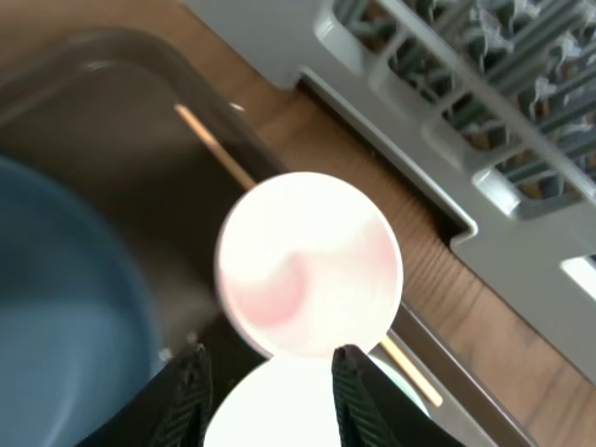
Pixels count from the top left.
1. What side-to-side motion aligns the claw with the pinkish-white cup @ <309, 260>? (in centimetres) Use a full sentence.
With respect to the gripper tips, the lateral displacement of the pinkish-white cup @ <309, 260> is 1.7 centimetres right.
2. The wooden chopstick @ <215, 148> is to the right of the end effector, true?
no
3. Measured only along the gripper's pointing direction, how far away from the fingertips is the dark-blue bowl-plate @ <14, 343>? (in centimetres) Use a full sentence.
In the gripper's forward direction, the gap from the tips to the dark-blue bowl-plate @ <14, 343> measures 7.9 centimetres.
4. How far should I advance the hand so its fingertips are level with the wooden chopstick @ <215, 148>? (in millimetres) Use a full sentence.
The along-axis distance from the fingertips to the wooden chopstick @ <215, 148> works out to 169 millimetres.
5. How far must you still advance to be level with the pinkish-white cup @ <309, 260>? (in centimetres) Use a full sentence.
Measured along the approach axis, the fingertips are short of the pinkish-white cup @ <309, 260> by 6.9 centimetres.
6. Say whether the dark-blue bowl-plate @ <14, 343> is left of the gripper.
yes
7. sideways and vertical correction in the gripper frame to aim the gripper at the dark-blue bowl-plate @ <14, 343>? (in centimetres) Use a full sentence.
The alignment correction needed for the dark-blue bowl-plate @ <14, 343> in the gripper's frame is 12.5 centimetres left and 6.7 centimetres down.
